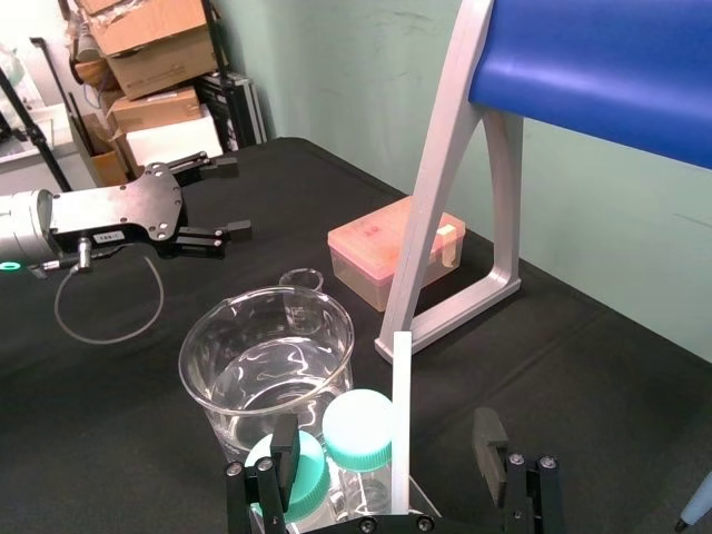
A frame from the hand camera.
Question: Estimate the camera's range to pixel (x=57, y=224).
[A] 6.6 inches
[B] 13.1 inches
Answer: [B] 13.1 inches

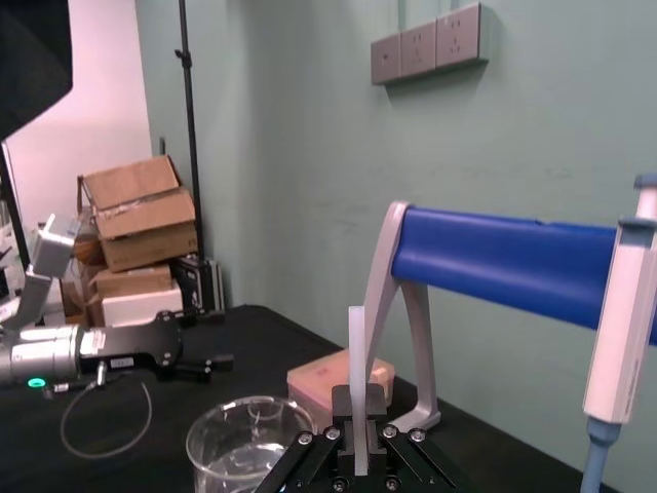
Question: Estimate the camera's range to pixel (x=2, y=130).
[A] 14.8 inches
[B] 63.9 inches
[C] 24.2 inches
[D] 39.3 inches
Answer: [D] 39.3 inches

